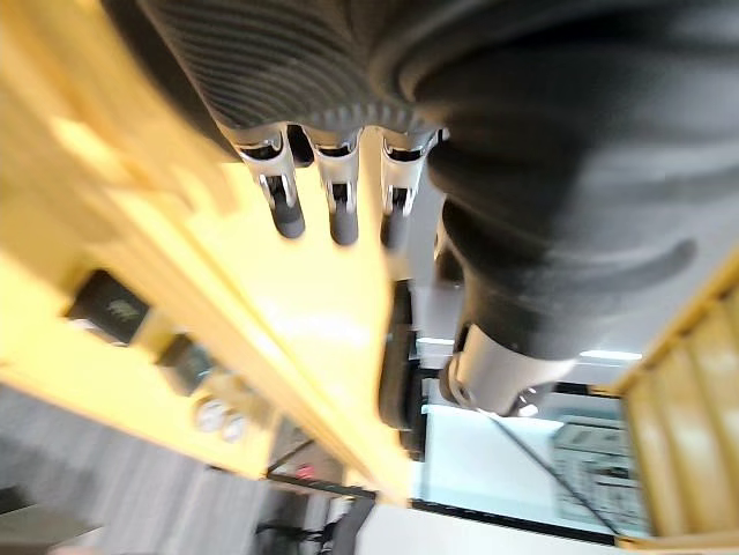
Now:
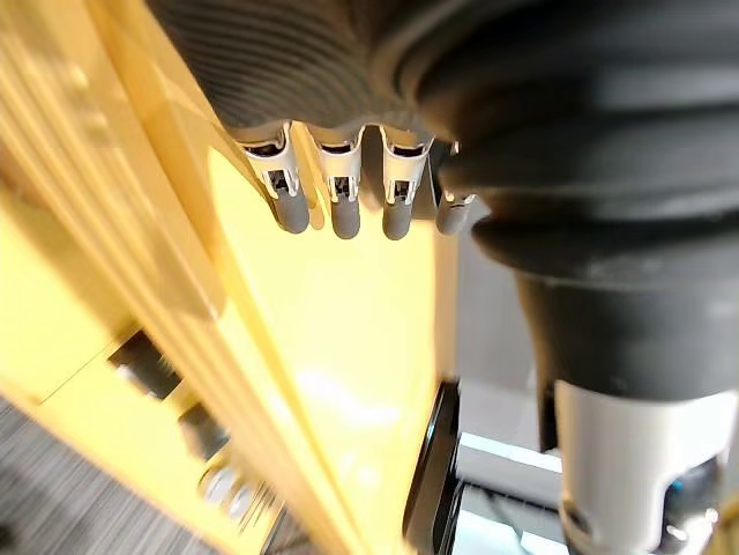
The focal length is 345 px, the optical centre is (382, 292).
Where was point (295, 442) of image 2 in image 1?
[249, 321]
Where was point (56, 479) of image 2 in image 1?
[44, 438]
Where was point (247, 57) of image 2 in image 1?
on the gripper
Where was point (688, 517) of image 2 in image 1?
moved
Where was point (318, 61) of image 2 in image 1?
on the gripper
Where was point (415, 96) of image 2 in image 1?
on the gripper
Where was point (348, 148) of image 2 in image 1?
on the gripper
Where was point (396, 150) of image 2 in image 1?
on the gripper
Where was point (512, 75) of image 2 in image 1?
on the gripper
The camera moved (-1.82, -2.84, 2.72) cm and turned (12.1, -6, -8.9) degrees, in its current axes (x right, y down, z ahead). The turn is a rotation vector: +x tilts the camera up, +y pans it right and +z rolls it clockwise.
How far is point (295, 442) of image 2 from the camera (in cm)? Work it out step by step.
Same point in image 1: (249, 321)
Lens distortion: small
Without the rotation = (249, 321) rotated by (-12.1, 6, 8.9) degrees = (277, 376)
Parallax in y = 376 - 442 = -66 px
Pixels from centre = 376 - 292 = 84 px
Depth = (focal length * move down - pixels from centre * move ahead) / parallax = (345 * (-2.84) - 84 * 2.72) / (-66) = (-979.8 - 228.48) / (-66) = -1208.28 / (-66) = 18.3 cm
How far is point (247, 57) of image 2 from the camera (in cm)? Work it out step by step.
Same point in image 1: it moves with the camera, so can't triangulate
Depth by eye: about 7.2 cm
